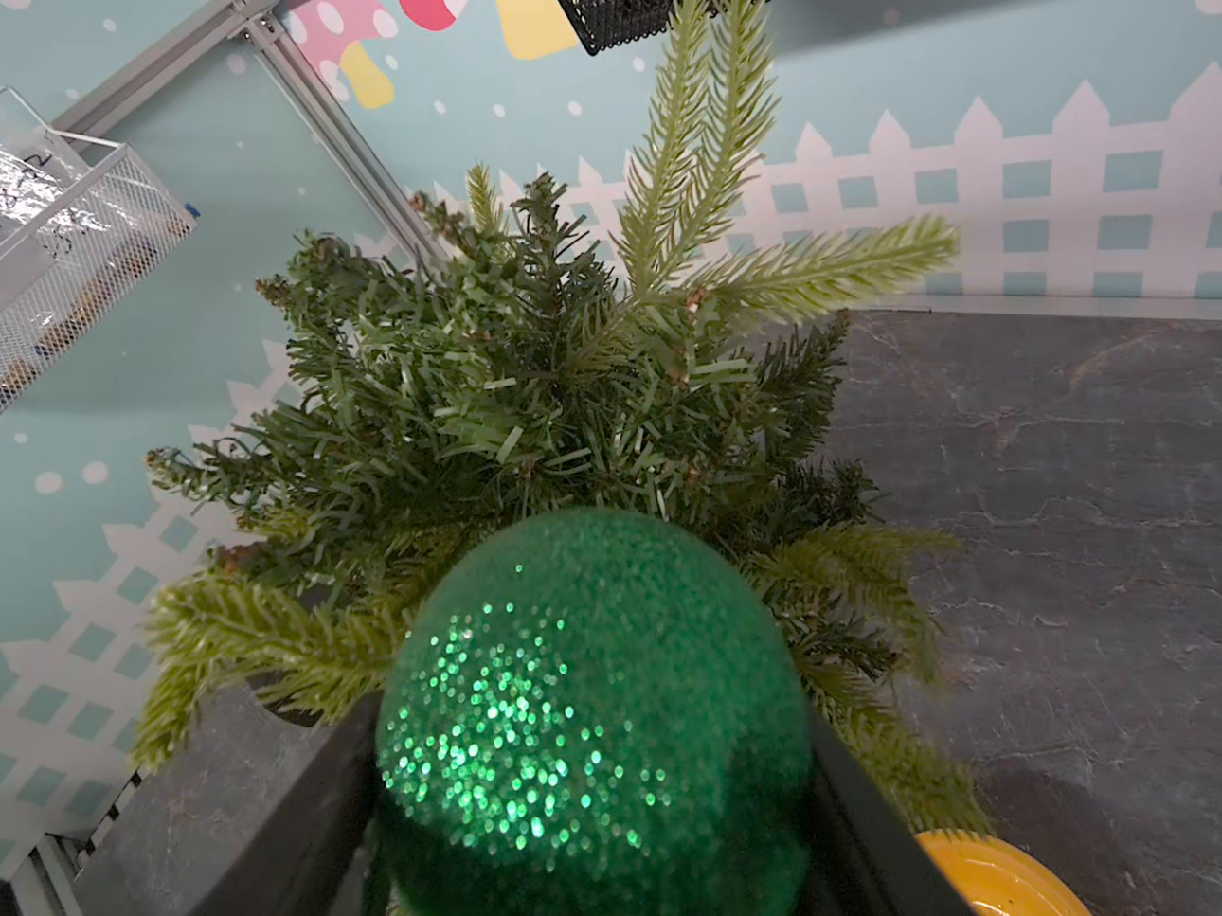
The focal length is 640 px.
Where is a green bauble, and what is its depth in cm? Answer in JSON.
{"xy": [595, 755], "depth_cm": 7.1}
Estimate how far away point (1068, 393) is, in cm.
45.8
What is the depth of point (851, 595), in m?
0.194
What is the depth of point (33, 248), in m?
0.489
